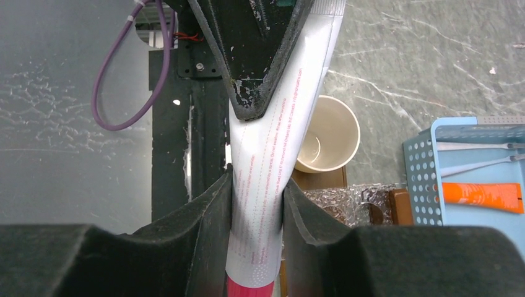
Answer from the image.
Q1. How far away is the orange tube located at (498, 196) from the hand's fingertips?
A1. 42.8 centimeters

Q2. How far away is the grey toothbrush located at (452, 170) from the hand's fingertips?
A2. 38.8 centimeters

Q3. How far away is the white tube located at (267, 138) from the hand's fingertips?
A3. 3.9 centimeters

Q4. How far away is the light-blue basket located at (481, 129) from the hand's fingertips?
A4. 37.9 centimeters

